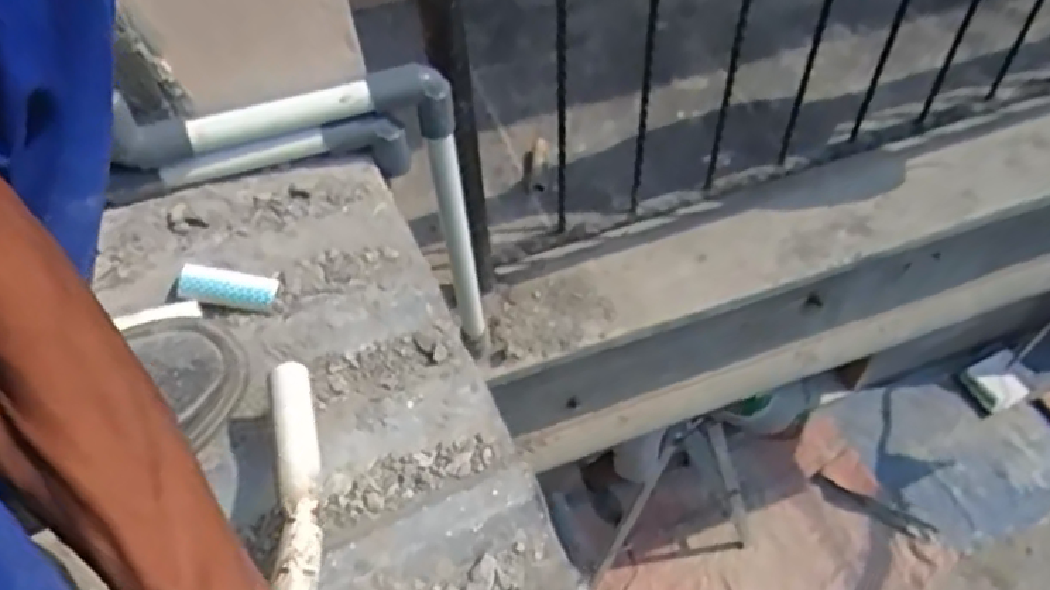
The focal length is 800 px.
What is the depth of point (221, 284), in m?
0.578
